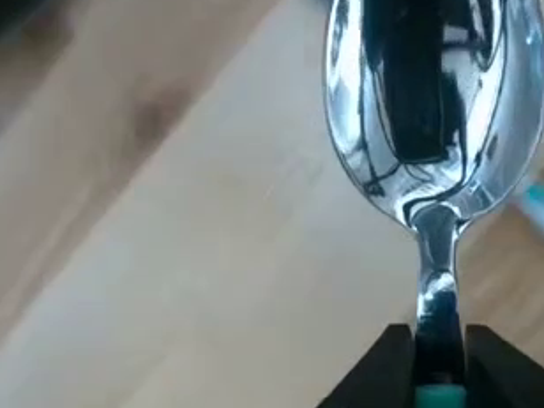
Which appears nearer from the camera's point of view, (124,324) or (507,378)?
(507,378)

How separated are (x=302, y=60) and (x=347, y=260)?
0.189 feet

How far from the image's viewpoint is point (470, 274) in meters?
0.15

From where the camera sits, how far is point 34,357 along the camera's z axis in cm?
19.6

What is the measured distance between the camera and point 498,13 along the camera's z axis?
101 millimetres

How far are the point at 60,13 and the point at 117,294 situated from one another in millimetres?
88

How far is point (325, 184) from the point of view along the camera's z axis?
0.16 m

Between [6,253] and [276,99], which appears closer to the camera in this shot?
[276,99]

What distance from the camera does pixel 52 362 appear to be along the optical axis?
0.634 feet

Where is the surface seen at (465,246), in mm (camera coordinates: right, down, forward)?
(52, 11, 147)

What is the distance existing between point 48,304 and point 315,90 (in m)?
0.11

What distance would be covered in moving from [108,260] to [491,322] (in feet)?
0.38

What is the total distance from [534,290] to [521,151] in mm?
55

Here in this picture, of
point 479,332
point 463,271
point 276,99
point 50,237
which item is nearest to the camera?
point 479,332

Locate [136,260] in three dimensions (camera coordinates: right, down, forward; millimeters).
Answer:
(-40, 18, 184)

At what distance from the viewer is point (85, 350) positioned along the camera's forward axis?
7.45 inches

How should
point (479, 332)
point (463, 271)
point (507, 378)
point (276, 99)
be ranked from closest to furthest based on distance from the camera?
point (507, 378) → point (479, 332) → point (463, 271) → point (276, 99)

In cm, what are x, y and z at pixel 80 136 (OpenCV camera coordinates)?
(-5.7, -2.0, 19.3)

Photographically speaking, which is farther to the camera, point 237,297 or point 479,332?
point 237,297

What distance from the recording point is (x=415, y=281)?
5.98 inches

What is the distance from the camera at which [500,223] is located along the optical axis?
14.4 cm

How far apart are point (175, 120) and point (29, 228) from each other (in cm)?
6.0

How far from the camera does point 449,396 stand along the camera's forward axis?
0.289 feet
